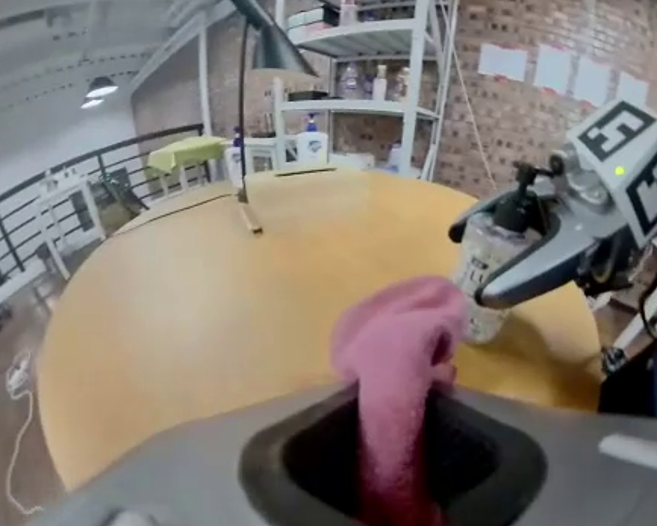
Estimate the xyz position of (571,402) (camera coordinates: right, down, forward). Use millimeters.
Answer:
(217, 133, 114)

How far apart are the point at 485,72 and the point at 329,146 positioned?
1329 mm

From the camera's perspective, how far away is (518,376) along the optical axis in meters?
0.153

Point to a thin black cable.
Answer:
(647, 305)

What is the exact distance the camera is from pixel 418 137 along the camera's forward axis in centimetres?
141.6

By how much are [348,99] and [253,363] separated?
1.396 metres

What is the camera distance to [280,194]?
38.9 cm

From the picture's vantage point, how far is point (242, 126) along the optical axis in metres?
0.468

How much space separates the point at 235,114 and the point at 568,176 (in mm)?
3214

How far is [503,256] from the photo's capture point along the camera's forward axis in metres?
0.139

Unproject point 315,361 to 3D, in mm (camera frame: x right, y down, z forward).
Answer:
(-14, 88, 197)

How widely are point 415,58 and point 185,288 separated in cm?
119.8

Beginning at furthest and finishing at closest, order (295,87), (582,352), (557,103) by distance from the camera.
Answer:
(295,87) > (557,103) > (582,352)

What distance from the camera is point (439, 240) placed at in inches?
14.39

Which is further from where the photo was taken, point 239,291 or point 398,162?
point 398,162

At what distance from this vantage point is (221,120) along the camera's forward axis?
2.668 metres

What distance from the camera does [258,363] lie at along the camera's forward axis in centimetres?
19.8

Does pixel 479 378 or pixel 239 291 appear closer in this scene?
pixel 479 378
